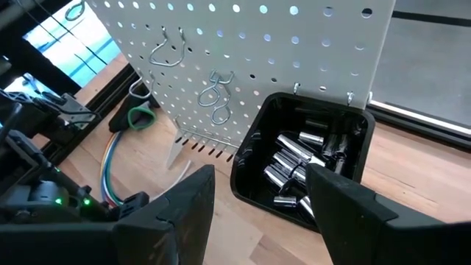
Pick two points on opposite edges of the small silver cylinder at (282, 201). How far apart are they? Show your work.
Actual size ≈ 2.2 cm
Endpoints: (273, 201), (296, 201)
Size in the image = 296 − 273 = 23 px
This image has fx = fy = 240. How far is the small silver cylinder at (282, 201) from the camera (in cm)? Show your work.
Depth = focal length × actual size / size in the image = 240 × 2.2 / 23 = 23.0 cm
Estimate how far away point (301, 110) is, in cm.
24.7
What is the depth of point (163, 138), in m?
0.548
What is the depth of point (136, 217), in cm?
6.1
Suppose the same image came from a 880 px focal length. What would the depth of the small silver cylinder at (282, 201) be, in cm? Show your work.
Depth = focal length × actual size / size in the image = 880 × 2.2 / 23 = 84.2 cm
